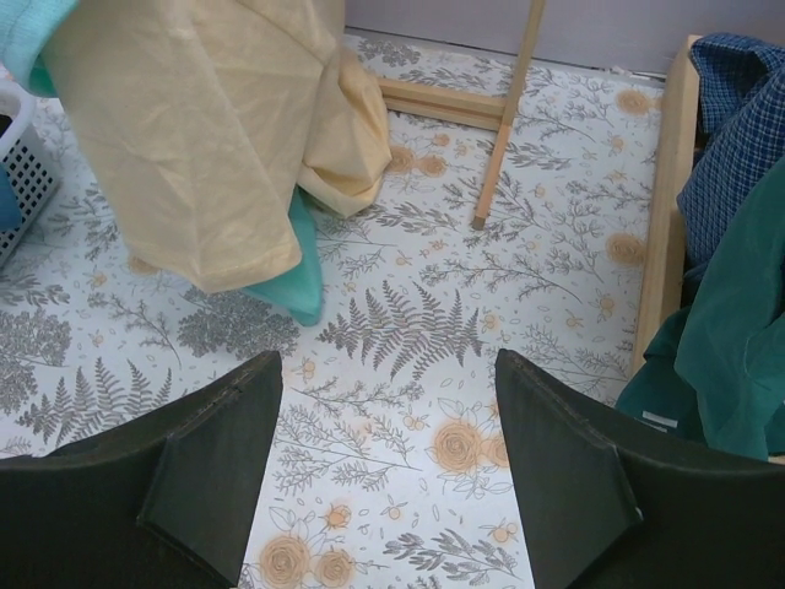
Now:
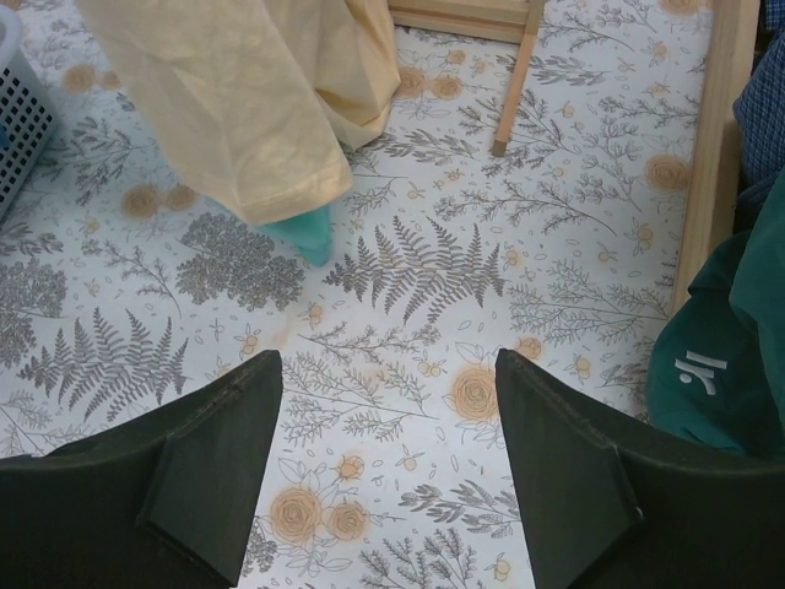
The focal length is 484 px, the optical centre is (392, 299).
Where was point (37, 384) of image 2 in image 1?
[35, 431]
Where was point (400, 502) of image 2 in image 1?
[384, 550]
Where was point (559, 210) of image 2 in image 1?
[532, 279]
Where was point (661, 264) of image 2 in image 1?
[622, 330]
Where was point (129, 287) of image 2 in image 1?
[132, 339]
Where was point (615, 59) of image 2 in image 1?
[579, 148]
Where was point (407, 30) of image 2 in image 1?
[398, 114]
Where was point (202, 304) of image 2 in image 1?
[202, 357]
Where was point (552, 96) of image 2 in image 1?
[525, 178]
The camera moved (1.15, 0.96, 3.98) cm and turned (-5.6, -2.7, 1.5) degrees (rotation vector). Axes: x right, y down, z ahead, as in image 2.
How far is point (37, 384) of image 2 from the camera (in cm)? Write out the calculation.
In image 1: (35, 431)
Lens distortion: small
With the camera's turn undone = (35, 431) rotated by (5.6, 2.7, -1.5) degrees = (79, 386)
Shift in x = 79 - 37 = 42 px
Pixels from centre = 79 - 392 = -313 px
Depth = (focal length * move right - pixels from centre * move ahead) / shift = (484 * 1.15 - (-313) * 3.98) / 42 = (556.6 - (-1245.74)) / 42 = 1802.34 / 42 = 42.9 cm
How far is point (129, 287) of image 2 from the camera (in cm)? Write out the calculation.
In image 1: (132, 339)
Lens distortion: small
With the camera's turn undone = (132, 339) rotated by (5.6, 2.7, -1.5) degrees = (162, 298)
Shift in x = 162 - 129 = 33 px
Pixels from centre = 162 - 392 = -230 px
Depth = (focal length * move right - pixels from centre * move ahead) / shift = (484 * 1.15 - (-230) * 3.98) / 33 = (556.6 - (-915.4)) / 33 = 1472 / 33 = 44.6 cm
